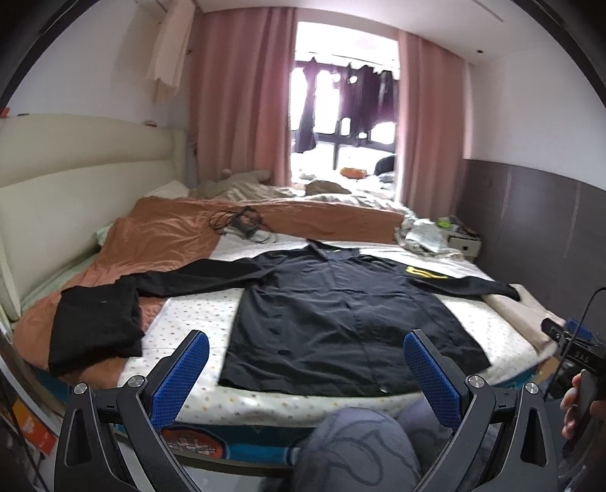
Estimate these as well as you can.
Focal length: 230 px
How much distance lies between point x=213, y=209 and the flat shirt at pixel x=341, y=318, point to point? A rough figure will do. 85 centimeters
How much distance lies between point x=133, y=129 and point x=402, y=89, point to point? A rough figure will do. 208 centimeters
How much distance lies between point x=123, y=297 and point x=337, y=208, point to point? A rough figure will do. 103 centimeters
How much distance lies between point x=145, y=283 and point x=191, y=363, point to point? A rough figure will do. 59 centimeters
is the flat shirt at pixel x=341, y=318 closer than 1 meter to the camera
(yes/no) Yes
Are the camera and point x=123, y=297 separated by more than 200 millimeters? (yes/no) Yes
